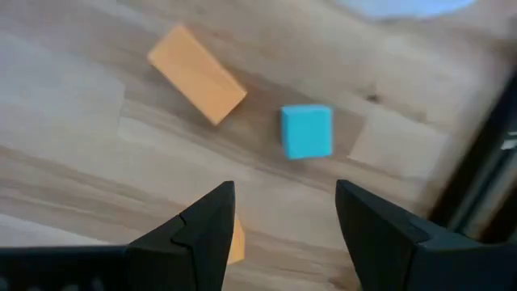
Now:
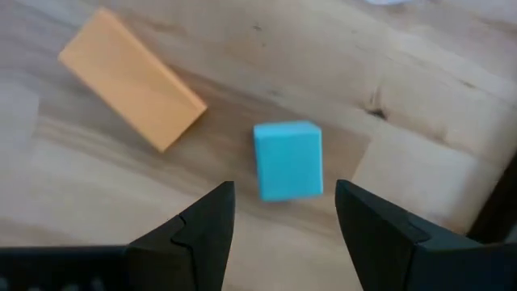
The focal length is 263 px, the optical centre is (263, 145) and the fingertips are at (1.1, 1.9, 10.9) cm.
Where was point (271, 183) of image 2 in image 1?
[295, 145]
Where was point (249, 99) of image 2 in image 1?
[278, 87]
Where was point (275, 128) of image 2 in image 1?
[297, 109]
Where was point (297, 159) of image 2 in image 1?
[314, 128]
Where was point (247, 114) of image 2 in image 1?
[276, 98]
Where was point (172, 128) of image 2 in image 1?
[223, 107]
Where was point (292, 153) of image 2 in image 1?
[310, 124]
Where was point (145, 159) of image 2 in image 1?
[200, 132]
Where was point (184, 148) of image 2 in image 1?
[229, 123]
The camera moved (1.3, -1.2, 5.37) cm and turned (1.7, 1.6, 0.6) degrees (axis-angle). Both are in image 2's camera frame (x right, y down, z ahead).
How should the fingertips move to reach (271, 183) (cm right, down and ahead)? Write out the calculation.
In image 1: (295, 145)
Lens distortion: small
Without the rotation = (295, 145) rotated by (-1.7, -1.6, -0.6) degrees = (288, 152)
Shift in y = 152 - 183 = -31 px
Pixels from centre = 152 - 145 = 7 px
Depth = (focal length × move down - pixels from centre × move ahead) / shift = (263 × (-1.2) - 7 × 5.37) / (-31) = (-315.6 - 37.59) / (-31) = -353.19 / (-31) = 11.4 cm
Right of the camera = (x - centre x) × depth / focal length = (271 - 263) × 11.4 / 263 = 0.3 cm
Down from the camera = (y - centre y) × depth / focal length = (183 - 145) × 11.4 / 263 = 1.6 cm
From the fingertips = (right, down, depth) - fingertips = (0.3, 1.6, 11.4) - (1.1, 1.9, 10.9) = (-0.8, -0.3, 0.5) cm
Between the fingers? maybe
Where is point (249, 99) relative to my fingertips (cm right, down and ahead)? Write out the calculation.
In image 1: (278, 87)
Lens distortion: small
Without the rotation = (278, 87) rotated by (-1.7, -1.6, -0.6) degrees = (270, 95)
Shift in x = 270 - 249 = 21 px
Pixels from centre = 270 - 263 = 7 px
Depth = (focal length × move right - pixels from centre × move ahead) / shift = (263 × 1.3 - 7 × 5.37) / 21 = (341.9 - 37.59) / 21 = 304.31 / 21 = 14.5 cm
Right of the camera = (x - centre x) × depth / focal length = (249 - 263) × 14.5 / 263 = -0.8 cm
Down from the camera = (y - centre y) × depth / focal length = (99 - 145) × 14.5 / 263 = -2.5 cm
From the fingertips = (right, down, depth) - fingertips = (-0.8, -2.5, 14.5) - (1.1, 1.9, 10.9) = (-1.9, -4.4, 3.6) cm
Between the fingers? no
